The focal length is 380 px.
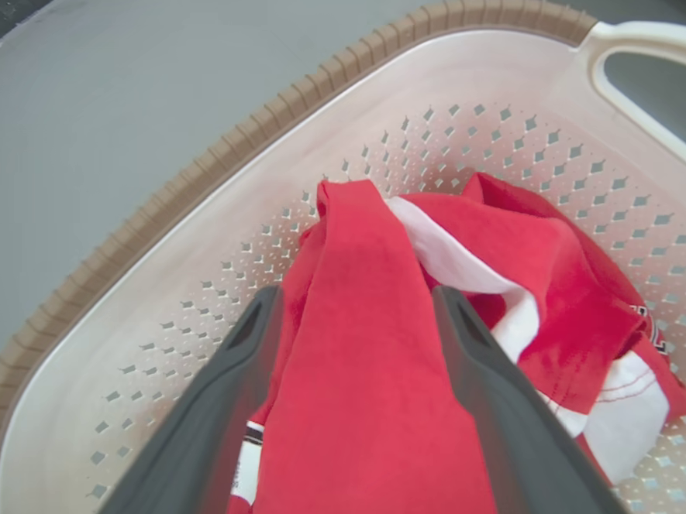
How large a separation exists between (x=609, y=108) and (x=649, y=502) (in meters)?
0.169

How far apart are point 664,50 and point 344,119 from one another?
0.421ft

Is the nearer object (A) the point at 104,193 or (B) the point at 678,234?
(B) the point at 678,234

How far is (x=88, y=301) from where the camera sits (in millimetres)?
161

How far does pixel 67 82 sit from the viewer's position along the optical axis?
0.387 metres

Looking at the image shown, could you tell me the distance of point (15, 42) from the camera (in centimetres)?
40.7

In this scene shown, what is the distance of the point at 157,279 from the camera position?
0.596ft

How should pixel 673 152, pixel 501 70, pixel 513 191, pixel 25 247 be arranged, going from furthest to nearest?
pixel 25 247, pixel 513 191, pixel 501 70, pixel 673 152

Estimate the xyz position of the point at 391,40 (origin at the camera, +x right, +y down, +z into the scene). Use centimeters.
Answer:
(2.1, -9.4, 16.2)

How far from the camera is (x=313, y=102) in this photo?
0.172m

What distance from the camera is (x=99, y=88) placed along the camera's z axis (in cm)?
38.2

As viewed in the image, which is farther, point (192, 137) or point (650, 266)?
point (192, 137)

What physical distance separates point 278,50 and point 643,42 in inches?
13.16

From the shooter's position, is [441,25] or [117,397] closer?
[441,25]

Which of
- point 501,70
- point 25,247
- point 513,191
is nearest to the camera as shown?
point 501,70

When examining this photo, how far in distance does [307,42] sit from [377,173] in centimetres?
24.1

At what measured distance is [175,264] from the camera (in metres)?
0.185

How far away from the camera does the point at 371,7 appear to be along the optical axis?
38.7 cm

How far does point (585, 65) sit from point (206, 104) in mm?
325

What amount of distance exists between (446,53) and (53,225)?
36.1cm

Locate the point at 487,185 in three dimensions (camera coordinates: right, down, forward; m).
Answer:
(0.080, -0.039, 0.203)

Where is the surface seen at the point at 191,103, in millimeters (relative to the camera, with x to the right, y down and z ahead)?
(-145, -147, 369)

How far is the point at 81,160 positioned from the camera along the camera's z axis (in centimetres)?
36.1
